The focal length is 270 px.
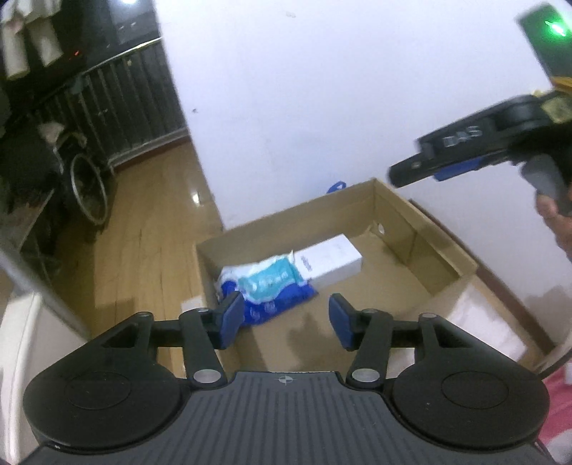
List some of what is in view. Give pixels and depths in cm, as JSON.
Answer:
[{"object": "white carton", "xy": [331, 259], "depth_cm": 38.3}, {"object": "soft blue-and-teal plastic pack", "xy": [268, 286], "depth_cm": 36.0}]

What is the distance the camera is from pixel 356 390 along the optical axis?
6.2 cm

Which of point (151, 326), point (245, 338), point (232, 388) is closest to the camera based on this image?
point (232, 388)

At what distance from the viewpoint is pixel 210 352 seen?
0.252 feet

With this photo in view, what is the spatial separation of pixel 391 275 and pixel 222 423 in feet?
1.249

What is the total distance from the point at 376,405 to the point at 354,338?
47 mm

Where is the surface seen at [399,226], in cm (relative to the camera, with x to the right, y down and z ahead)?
(15.6, -3.5, 38.4)

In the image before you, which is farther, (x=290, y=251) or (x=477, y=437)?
(x=290, y=251)

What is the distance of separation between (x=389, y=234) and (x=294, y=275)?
0.171 meters

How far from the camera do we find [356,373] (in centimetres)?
6.8

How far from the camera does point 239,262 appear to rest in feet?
1.245

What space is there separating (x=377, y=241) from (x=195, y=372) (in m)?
0.411

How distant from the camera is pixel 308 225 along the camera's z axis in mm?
393

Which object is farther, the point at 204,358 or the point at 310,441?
the point at 204,358

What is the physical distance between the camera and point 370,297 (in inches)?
14.71

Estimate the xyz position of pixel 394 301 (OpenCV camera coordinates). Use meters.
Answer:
(0.142, 0.073, 0.364)

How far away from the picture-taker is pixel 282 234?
0.385 m

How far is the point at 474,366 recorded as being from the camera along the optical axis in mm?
61
